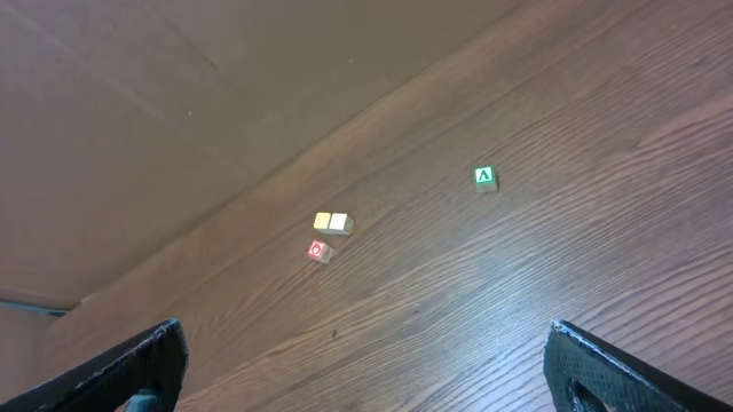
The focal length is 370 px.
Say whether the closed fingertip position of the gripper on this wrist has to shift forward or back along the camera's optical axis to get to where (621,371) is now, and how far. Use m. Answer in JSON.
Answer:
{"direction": "back", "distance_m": 0.027}

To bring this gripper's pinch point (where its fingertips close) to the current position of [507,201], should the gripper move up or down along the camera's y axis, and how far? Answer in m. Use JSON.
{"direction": "up", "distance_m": 0.039}

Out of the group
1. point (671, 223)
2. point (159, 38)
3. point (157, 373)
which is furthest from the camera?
point (159, 38)

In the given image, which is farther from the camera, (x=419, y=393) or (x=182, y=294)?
(x=182, y=294)

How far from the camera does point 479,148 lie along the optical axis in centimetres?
63.0

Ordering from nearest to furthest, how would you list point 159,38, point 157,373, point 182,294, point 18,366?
1. point 157,373
2. point 159,38
3. point 182,294
4. point 18,366

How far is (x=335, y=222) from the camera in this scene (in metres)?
0.67

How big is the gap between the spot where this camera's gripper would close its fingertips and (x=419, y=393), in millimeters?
483

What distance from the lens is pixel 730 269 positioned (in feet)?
1.37

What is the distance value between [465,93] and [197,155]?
54.2cm

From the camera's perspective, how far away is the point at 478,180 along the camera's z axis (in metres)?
0.57

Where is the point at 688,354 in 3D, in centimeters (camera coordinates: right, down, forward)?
(35.7, 16.5, 40.5)

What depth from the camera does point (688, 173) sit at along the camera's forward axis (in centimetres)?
47.5

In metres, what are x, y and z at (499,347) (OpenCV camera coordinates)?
(0.181, 0.190, 0.491)

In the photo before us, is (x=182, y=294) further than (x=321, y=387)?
Yes

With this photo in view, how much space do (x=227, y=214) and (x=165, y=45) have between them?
15.61 inches

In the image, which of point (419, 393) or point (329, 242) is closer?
point (419, 393)

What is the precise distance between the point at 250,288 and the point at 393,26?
56.7 cm

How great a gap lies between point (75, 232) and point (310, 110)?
0.59 m

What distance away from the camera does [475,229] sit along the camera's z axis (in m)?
0.57

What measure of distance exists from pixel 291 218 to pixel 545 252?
0.47 meters

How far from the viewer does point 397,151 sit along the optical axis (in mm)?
708

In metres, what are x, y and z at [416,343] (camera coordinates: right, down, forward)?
(0.078, 0.204, 0.544)

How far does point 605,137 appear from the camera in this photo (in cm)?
54.2

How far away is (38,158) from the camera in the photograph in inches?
25.69

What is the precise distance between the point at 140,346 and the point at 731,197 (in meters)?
0.62

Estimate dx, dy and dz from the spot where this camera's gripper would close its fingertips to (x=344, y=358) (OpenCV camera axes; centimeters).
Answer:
(-3.0, 20.8, 48.9)
